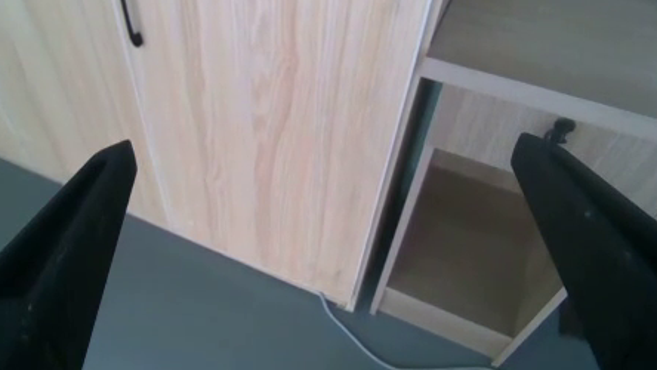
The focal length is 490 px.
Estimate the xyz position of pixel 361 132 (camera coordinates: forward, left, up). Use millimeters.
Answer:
(684, -45, 72)

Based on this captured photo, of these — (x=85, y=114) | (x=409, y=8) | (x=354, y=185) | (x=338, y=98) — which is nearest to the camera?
(x=409, y=8)

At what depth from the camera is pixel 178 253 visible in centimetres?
111.7

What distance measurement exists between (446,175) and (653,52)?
0.609m

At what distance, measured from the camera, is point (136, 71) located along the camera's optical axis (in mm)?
743

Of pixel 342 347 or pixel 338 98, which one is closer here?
pixel 338 98

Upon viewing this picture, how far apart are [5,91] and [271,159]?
1.949 feet

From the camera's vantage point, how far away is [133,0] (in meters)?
0.645

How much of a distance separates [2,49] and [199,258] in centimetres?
58.8

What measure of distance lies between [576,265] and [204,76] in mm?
660

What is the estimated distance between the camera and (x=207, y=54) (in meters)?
0.670

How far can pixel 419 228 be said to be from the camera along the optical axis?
111.2cm

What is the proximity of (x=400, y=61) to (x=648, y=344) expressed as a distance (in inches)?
20.85

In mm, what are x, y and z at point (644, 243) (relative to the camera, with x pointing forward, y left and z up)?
(99, -59, -11)

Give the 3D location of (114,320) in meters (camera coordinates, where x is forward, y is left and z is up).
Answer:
(1.014, 0.458, -0.292)

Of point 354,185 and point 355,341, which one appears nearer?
point 354,185

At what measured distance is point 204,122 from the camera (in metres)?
0.771

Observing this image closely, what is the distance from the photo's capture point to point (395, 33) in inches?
22.21

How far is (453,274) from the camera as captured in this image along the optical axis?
1.057 metres

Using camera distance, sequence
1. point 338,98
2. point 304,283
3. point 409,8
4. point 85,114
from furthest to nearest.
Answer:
point 304,283, point 85,114, point 338,98, point 409,8

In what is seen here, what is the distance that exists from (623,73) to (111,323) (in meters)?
0.995

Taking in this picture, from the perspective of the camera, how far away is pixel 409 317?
3.544 ft
